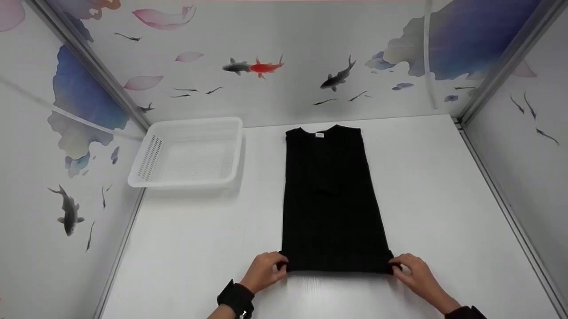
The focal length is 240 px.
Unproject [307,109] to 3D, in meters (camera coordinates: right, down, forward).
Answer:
(0.100, -0.181, 0.864)

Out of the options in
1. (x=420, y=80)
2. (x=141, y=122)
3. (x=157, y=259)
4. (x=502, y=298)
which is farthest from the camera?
(x=141, y=122)

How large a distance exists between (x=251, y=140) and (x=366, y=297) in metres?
0.61

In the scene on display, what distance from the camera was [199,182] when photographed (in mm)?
833

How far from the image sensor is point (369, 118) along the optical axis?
2.844 ft

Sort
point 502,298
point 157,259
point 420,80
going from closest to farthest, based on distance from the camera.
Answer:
point 502,298, point 157,259, point 420,80

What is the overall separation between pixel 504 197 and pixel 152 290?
108.6 centimetres

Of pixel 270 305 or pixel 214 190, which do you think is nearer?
pixel 270 305

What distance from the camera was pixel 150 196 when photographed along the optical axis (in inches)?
32.51

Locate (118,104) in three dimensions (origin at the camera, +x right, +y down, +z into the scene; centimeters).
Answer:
(-54.1, -18.3, 79.2)

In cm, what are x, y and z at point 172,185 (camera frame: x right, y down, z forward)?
(-38.4, 9.5, 84.3)

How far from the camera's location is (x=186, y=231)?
72.9 centimetres

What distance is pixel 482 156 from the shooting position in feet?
2.75

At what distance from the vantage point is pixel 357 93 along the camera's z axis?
0.82 m

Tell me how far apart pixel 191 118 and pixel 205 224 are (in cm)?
39.5

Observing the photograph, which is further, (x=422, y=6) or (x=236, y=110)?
(x=236, y=110)

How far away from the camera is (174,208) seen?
78.0 centimetres

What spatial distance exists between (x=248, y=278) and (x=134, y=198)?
22.84 inches

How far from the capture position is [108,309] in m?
0.64

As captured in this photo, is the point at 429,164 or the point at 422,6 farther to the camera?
the point at 429,164

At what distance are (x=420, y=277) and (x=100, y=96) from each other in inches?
38.99

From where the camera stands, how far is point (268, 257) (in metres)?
0.55

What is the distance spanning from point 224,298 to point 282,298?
0.18 metres
